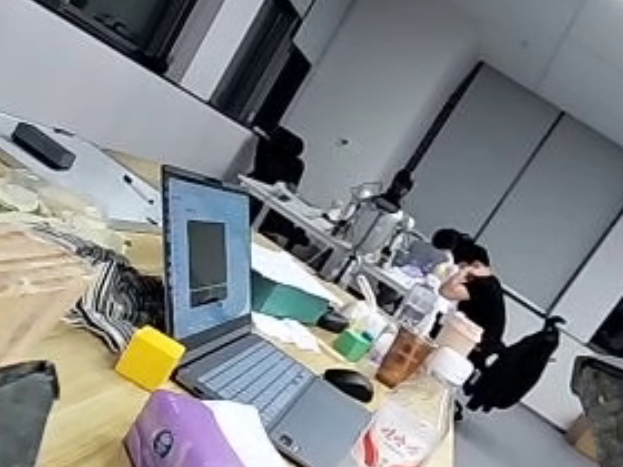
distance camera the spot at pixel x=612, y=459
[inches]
I'd say 3.4 inches.
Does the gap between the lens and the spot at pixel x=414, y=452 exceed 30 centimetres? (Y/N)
Y.
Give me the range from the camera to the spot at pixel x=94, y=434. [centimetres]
Roughly 57.6 centimetres from the viewpoint.
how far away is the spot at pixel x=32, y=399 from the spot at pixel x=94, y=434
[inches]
Roughly 21.1 inches in a straight line.
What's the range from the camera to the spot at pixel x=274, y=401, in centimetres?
I'd estimate 90.9 centimetres.
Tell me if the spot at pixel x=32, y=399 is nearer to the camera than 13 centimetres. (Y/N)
Y.
